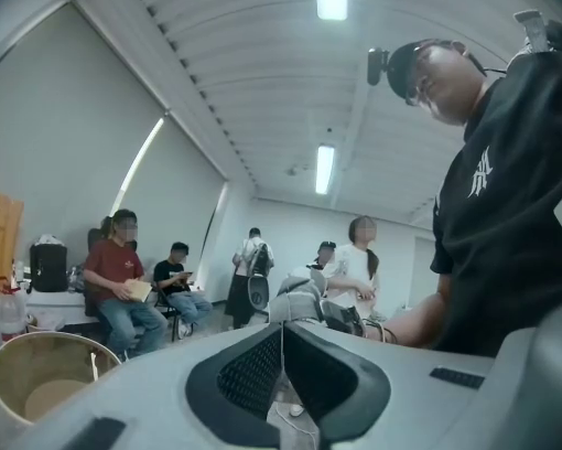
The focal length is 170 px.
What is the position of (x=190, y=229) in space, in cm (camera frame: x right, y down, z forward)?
(-153.4, 6.5, 258.4)

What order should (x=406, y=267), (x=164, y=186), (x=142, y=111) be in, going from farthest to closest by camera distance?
(x=406, y=267) → (x=164, y=186) → (x=142, y=111)

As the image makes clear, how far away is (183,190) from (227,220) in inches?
45.72

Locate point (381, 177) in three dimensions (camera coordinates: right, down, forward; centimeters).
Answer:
(178.1, -87.5, 267.8)

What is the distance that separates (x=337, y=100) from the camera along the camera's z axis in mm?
1646

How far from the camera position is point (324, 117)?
1.925m

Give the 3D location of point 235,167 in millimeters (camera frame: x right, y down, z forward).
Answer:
(-930, -1204, 3283)

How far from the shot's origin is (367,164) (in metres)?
2.533

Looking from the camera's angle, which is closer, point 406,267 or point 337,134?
point 337,134

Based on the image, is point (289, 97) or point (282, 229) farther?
point (282, 229)

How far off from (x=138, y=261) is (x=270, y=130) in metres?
2.406

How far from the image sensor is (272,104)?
1902 millimetres

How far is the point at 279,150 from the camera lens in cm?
277.0

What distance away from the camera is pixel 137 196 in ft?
5.345

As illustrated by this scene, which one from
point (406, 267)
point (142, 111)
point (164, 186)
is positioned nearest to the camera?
point (142, 111)

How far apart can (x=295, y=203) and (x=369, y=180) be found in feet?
6.015

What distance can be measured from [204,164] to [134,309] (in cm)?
247.7

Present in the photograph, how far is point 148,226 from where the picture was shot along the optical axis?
71.61 inches

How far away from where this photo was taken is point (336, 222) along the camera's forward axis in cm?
389.3

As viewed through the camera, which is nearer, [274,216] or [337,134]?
[337,134]

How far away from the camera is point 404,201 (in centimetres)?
306.7

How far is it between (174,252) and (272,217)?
8.261 feet

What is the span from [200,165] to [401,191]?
3727mm
